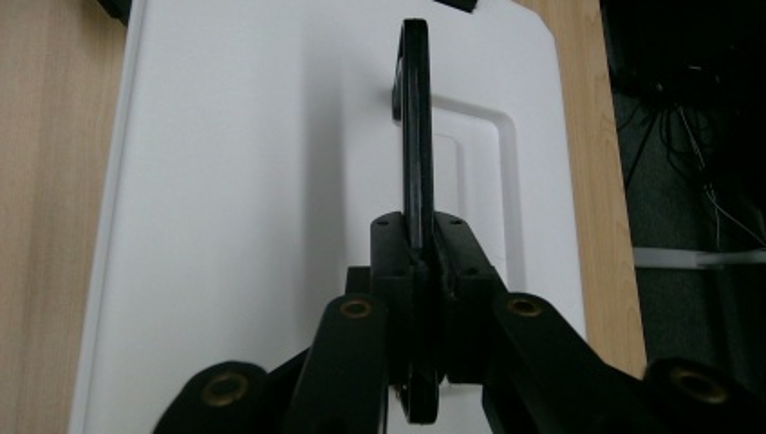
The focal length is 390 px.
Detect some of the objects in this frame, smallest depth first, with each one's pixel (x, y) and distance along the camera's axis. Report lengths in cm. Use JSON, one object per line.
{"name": "black cable", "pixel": [665, 122], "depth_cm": 137.0}
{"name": "black cable", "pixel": [698, 114], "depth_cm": 142.1}

